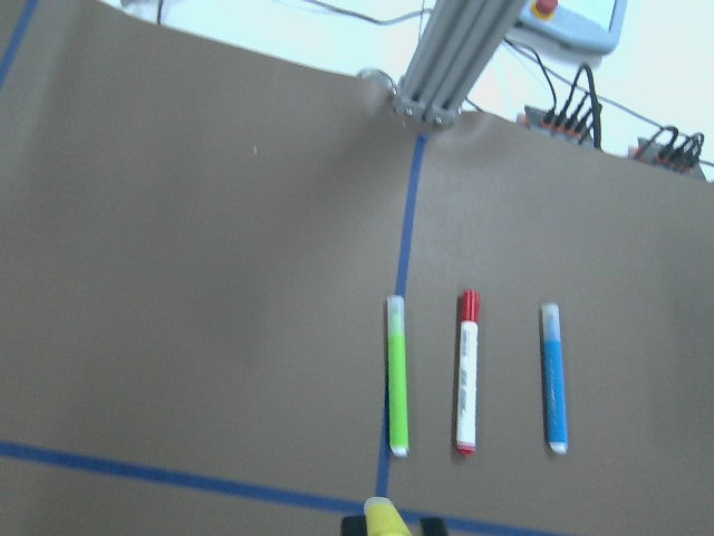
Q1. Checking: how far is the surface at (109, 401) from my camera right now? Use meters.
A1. 0.41 meters

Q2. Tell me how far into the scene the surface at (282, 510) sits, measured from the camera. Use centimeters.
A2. 42 centimeters

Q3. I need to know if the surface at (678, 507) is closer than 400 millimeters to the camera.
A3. No

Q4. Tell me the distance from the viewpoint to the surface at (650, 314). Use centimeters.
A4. 54 centimeters

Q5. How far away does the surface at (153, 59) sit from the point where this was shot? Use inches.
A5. 19 inches

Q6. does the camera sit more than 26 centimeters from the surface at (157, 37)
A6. Yes

